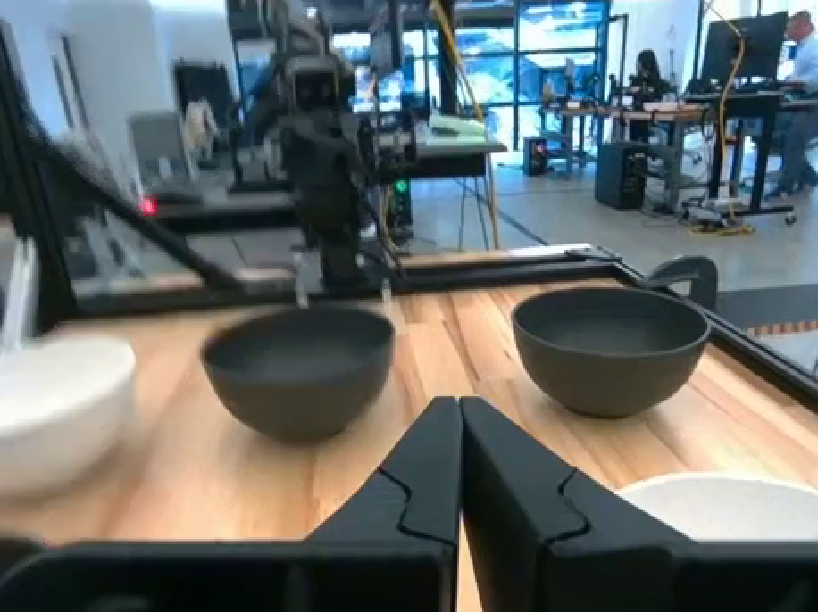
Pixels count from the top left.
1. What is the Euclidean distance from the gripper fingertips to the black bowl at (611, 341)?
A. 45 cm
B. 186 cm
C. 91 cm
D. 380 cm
A.
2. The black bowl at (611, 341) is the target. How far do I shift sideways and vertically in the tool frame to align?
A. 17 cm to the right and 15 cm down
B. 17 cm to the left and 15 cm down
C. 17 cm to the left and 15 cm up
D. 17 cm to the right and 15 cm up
A.
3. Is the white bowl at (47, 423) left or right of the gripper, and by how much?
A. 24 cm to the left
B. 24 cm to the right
A.
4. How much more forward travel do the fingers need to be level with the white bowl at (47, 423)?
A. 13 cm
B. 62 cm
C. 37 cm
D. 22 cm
D.
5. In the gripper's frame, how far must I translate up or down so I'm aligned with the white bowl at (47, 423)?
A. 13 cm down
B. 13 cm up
A.
